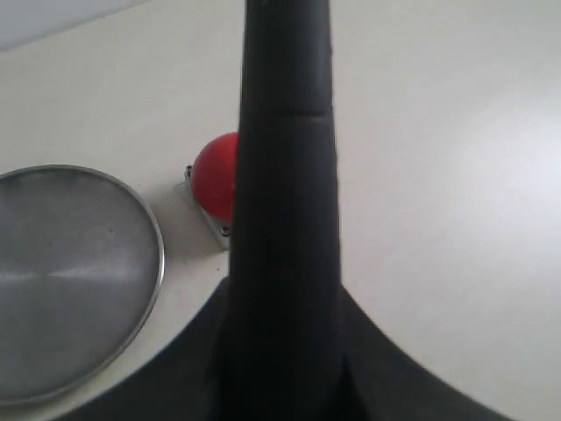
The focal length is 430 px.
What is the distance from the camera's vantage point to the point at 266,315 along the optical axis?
7.0 centimetres

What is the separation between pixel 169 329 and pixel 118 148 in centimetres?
19.1

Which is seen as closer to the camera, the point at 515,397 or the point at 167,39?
the point at 515,397

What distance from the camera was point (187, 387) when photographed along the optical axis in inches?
2.58

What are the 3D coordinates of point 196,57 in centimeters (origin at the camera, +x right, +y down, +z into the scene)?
(-9.7, -15.8, 51.3)

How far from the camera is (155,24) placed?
0.534 meters

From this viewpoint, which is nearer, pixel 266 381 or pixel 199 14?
pixel 266 381

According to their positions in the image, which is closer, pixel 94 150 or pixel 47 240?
pixel 47 240

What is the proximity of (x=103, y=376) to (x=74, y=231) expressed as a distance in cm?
12.8

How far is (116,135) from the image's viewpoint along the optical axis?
0.448 metres

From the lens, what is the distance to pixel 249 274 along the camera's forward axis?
7.1cm

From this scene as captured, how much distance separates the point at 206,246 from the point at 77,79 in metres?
0.247

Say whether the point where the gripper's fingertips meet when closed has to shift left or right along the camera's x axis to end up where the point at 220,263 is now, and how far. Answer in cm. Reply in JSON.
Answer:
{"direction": "left", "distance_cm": 5.4}

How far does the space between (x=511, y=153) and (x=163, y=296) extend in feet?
1.312

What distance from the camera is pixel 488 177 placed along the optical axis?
467mm

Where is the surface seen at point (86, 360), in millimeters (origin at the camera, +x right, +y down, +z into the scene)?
(-148, 130, 334)

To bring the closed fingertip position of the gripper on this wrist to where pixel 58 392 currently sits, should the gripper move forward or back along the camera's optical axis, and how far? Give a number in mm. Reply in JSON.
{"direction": "forward", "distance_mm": 195}

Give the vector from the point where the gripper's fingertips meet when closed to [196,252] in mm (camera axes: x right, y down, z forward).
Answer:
(-76, 24, 274)

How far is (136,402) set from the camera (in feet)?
0.201

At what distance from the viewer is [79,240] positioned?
15.17 inches

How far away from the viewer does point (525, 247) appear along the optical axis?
429 millimetres

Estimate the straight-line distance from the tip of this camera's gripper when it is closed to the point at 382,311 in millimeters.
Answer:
289

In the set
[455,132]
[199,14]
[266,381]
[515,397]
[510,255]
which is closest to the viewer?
[266,381]

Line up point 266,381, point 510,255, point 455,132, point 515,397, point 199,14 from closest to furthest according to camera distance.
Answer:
point 266,381
point 515,397
point 510,255
point 455,132
point 199,14

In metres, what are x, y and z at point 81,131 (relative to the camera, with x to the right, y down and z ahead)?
(-0.203, -0.061, 0.446)

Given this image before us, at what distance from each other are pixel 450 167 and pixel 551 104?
178 millimetres

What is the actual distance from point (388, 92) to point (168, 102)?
25.5cm
